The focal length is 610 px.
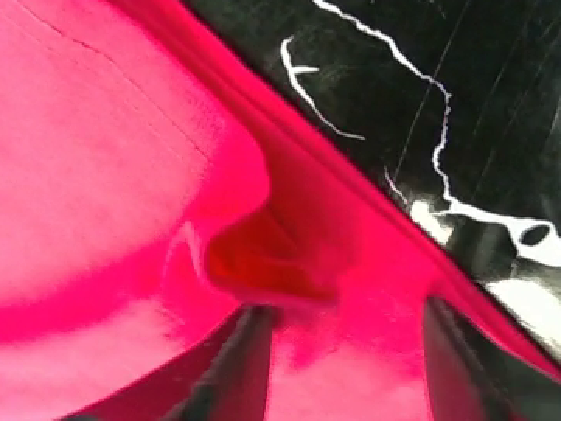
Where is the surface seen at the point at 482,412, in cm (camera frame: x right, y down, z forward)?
(2.9, 2.9, 8.3)

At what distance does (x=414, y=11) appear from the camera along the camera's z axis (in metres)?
0.122

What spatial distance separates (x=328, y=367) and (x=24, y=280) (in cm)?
9.9

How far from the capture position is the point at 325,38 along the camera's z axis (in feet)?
0.433

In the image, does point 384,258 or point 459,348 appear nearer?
point 459,348

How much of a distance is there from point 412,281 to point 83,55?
0.310 feet

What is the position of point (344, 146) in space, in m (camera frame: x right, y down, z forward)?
(0.015, -0.015, 0.142)

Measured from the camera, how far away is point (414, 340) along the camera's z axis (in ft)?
0.510

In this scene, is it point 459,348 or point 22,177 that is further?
point 22,177

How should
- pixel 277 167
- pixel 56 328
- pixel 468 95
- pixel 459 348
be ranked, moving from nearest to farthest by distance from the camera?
1. pixel 459 348
2. pixel 468 95
3. pixel 277 167
4. pixel 56 328

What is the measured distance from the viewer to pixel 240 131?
0.473 ft

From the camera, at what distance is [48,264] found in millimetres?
189

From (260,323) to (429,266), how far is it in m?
0.043

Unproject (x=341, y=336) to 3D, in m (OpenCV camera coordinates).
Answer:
(0.016, 0.034, 0.163)

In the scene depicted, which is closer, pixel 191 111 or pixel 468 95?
pixel 468 95

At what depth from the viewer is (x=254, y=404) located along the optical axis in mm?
125

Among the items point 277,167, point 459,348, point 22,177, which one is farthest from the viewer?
point 22,177

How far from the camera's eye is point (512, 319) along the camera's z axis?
0.146 m

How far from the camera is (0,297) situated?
8.08 inches

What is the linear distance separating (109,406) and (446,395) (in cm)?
6.6

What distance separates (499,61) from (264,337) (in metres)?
0.079

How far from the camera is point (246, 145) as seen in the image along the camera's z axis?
0.146m

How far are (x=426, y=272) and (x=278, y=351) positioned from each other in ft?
0.167
